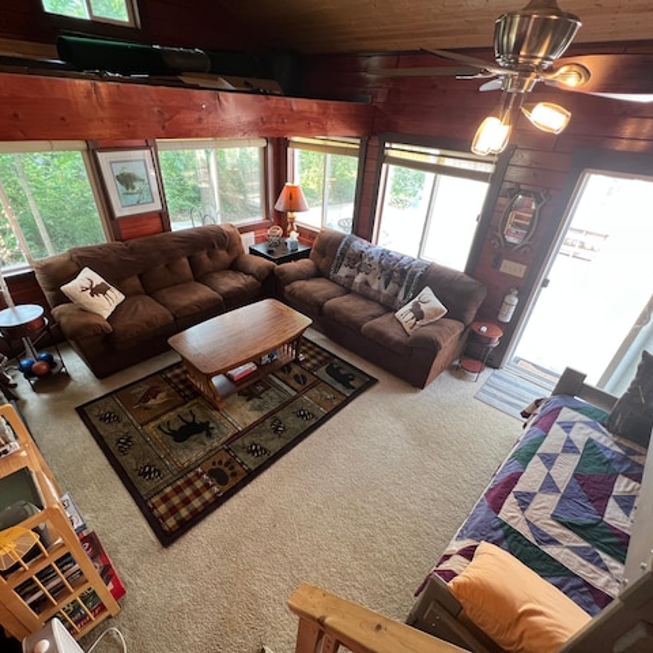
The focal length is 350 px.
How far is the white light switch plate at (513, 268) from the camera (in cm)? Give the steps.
Edge pixels: (500, 265), (525, 272)
Physical size ≈ 24.4 cm
Apparent size = √((525 - 500)² + (272 - 265)²) = 26 px
Distance from the camera = focal length · physical size / apparent size = 350 · 24.4 / 26 = 328.5 cm
